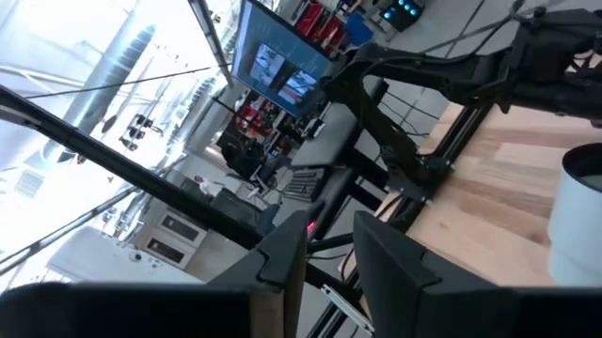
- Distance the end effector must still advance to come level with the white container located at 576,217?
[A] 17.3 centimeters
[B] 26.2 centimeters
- A
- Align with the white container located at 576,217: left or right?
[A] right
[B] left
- A
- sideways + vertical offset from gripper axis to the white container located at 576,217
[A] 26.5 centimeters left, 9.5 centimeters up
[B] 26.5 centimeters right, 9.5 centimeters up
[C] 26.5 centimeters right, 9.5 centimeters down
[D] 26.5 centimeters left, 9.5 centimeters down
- C
